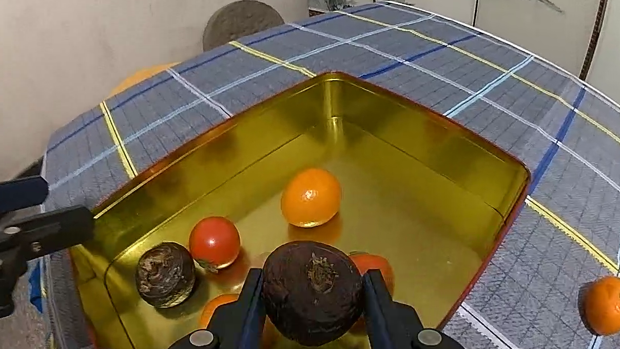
Sorting detections by x descending, would the gold tray at (x=431, y=198) come before or after an object sitting exactly at the image centre?
Before
Moving the dark brown round fruit at (x=311, y=289) and the small orange mandarin at (x=311, y=198) only sideways so that one eclipses the other as seen from the camera, which does the eclipsing, the dark brown round fruit at (x=311, y=289) or the small orange mandarin at (x=311, y=198)?
The dark brown round fruit
